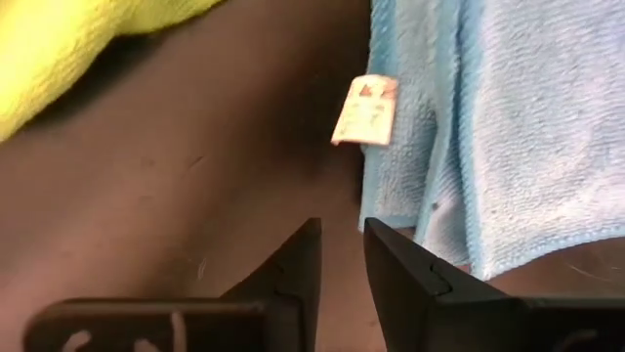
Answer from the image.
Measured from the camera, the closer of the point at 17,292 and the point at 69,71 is the point at 69,71.
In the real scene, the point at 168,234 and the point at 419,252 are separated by 108 millimetres, point to point.
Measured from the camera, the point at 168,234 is 137 millimetres away.
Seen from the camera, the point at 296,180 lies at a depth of 128 millimetres.
